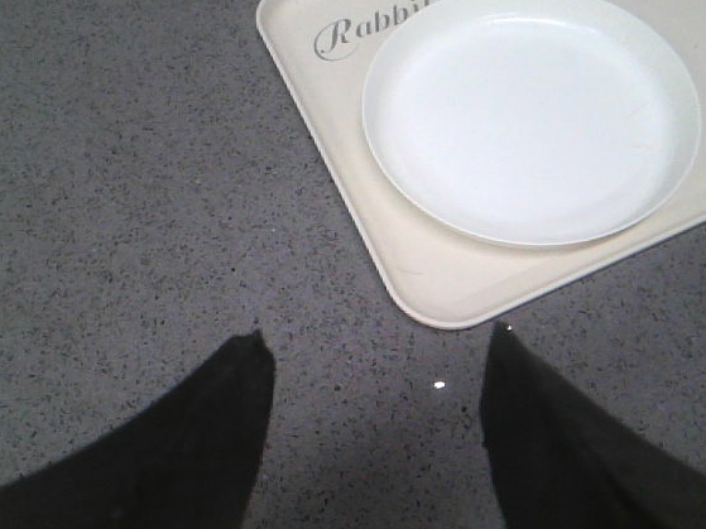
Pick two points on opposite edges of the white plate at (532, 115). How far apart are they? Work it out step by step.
Physical span ≈ 18.4 cm
Opposite edges: (363, 114), (699, 114)
Span in pixels = 699 − 363 = 336 px
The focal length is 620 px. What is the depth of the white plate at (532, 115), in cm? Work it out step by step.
Distance = focal length × physical span / span in pixels = 620 × 18.4 / 336 = 34.0 cm
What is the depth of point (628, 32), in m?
0.38
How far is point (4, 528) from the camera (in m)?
0.06
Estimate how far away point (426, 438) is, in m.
0.28
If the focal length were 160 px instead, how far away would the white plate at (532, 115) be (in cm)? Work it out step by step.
Distance = focal length × physical span / span in pixels = 160 × 18.4 / 336 = 8.8 cm
